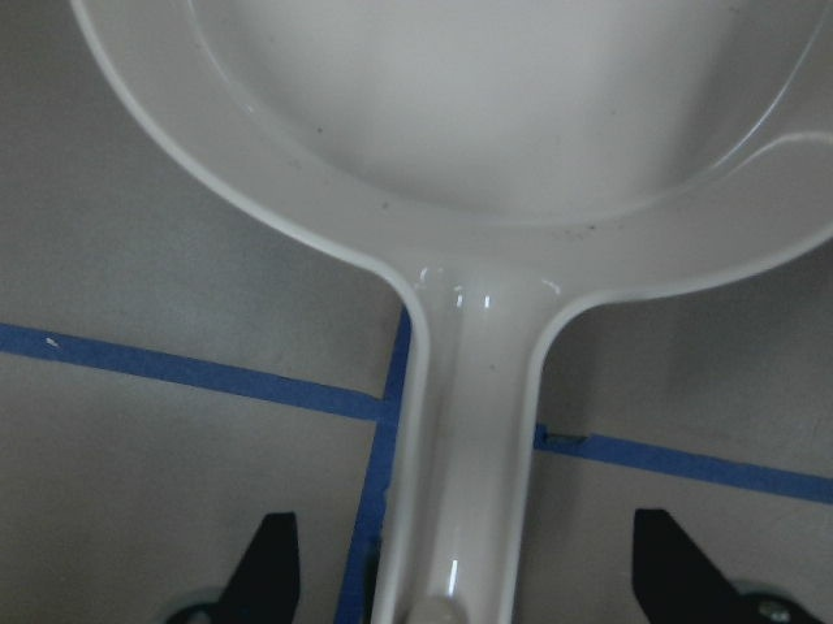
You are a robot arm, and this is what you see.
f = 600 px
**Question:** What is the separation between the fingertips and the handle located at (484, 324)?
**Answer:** 0.059 m

